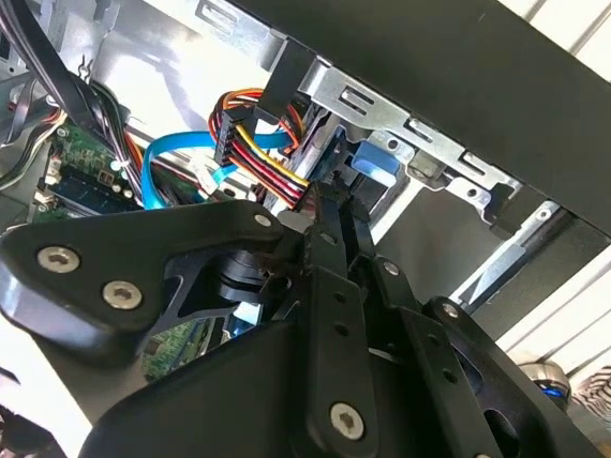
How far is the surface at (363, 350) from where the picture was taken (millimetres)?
82 millimetres
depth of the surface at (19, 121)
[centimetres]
23.3 centimetres
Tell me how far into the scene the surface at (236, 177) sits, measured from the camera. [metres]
0.322 metres
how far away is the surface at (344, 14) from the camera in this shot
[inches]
4.5 inches
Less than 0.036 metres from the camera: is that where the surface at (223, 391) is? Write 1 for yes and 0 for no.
0
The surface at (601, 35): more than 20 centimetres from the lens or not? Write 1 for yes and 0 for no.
1
